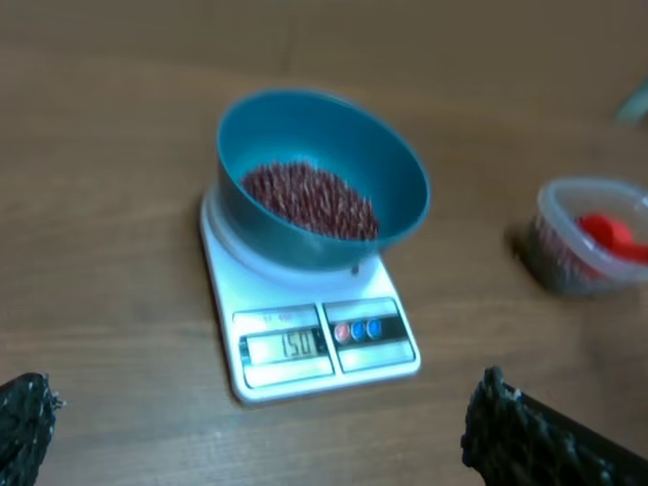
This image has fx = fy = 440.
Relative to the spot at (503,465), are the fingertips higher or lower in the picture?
higher
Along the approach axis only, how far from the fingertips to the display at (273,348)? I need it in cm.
18 cm
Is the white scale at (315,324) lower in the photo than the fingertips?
no
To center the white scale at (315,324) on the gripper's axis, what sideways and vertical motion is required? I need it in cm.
right 4 cm, down 13 cm
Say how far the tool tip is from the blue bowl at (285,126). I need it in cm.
33 cm
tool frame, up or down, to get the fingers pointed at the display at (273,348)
down
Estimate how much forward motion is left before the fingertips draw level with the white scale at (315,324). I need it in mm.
201 mm
